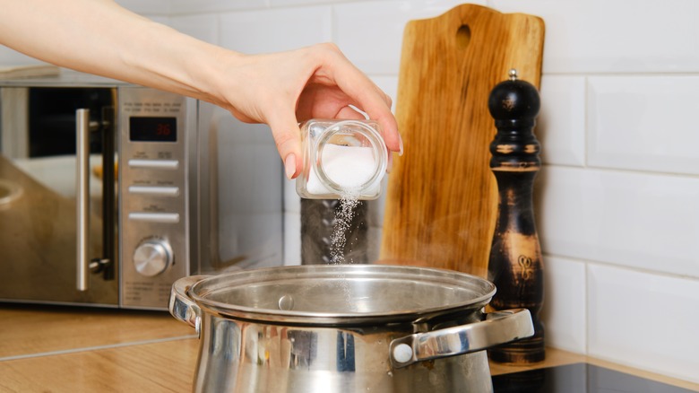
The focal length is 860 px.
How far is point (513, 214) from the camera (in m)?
0.967
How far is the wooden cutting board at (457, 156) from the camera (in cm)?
110.7
